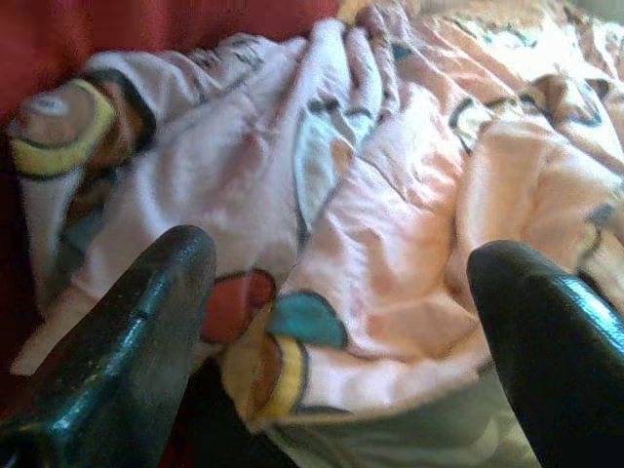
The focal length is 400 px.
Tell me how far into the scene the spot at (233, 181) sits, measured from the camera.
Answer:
About 0.248 metres
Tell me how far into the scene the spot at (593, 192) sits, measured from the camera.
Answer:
About 0.233 metres
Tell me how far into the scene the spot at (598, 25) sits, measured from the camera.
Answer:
About 0.946 metres
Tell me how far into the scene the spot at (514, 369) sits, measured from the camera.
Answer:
About 0.082 metres
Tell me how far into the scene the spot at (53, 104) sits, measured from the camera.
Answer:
About 0.191 metres
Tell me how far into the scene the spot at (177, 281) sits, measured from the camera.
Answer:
About 0.076 metres
